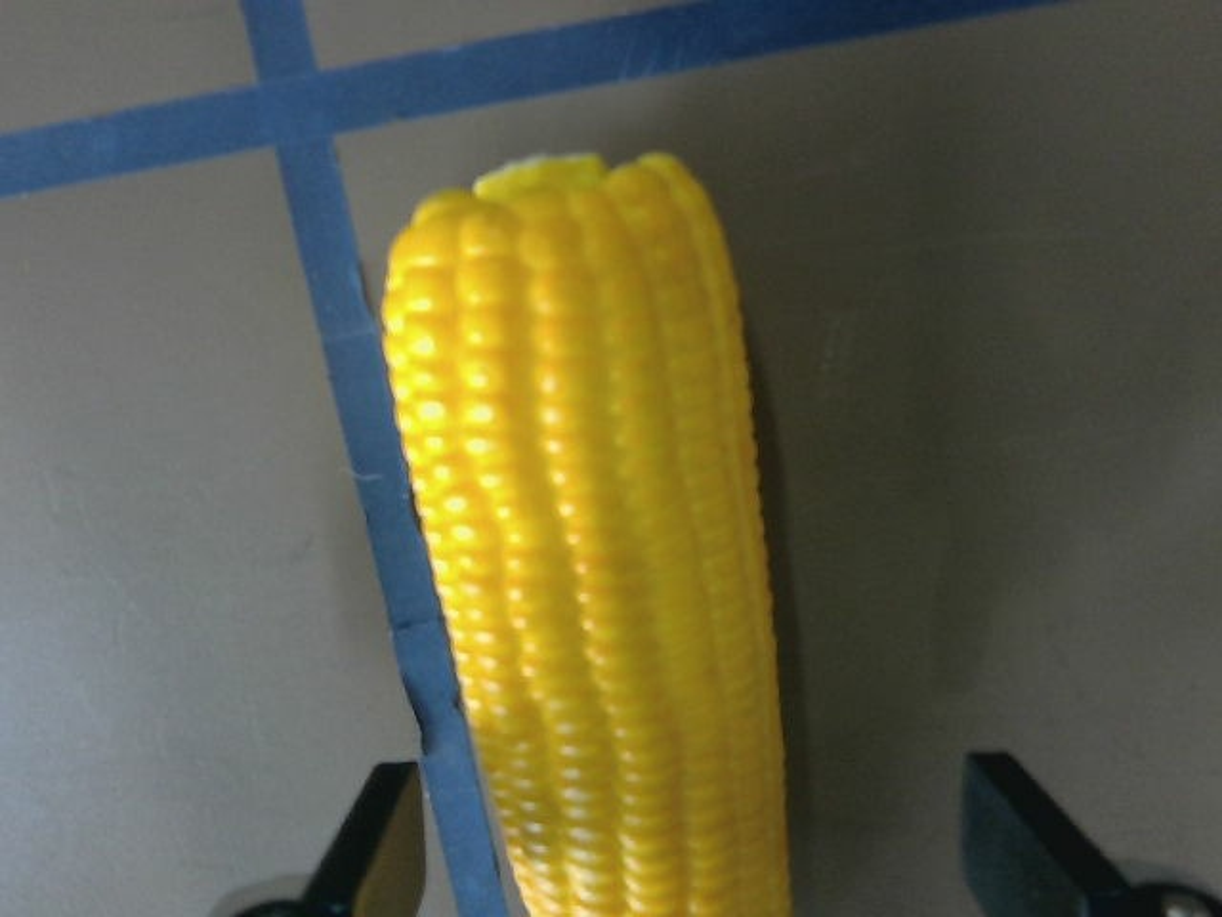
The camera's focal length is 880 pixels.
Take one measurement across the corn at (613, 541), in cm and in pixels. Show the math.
Actual span ≈ 4.7 cm
Opposite edges: (432, 561), (760, 526)
Span in the image = √((760 − 432)² + (561 − 526)²) = 330 px
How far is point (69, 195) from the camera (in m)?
0.147
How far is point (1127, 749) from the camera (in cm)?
16.8
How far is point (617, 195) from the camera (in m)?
0.109
